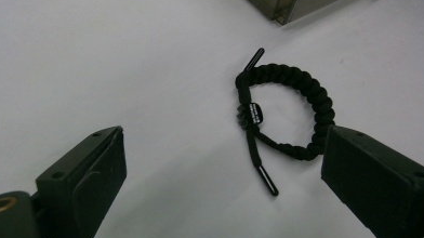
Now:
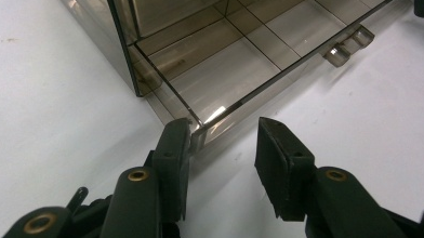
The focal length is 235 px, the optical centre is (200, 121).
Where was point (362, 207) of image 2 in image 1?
on the gripper
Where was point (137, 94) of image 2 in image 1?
[271, 17]
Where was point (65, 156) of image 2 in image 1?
[227, 49]
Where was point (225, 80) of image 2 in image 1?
[326, 17]
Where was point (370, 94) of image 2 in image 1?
out of view
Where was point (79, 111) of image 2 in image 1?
[230, 26]
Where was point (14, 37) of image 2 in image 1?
out of view
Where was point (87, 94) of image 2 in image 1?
[233, 16]
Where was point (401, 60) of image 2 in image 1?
out of view
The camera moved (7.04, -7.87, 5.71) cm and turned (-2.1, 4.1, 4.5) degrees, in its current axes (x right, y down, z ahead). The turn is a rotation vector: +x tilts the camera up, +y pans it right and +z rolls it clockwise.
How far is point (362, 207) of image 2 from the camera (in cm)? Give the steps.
In image 1: it moves with the camera, so can't triangulate
Depth by eye ≈ 5.4 cm
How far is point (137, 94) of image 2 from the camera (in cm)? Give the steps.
In image 1: (271, 17)
Lens distortion: small
Without the rotation = (271, 17) rotated by (2.1, -4.1, -4.5) degrees = (245, 4)
Disparity in x = 245 - 137 = 108 px
Pixels from centre = 245 - 200 = 45 px
Depth = (focal length × move right - pixels from centre × move ahead) / disparity = (235 × 7.04 - 45 × 5.71) / 108 = (1654.4 - 256.95) / 108 = 1397.45 / 108 = 12.9 cm
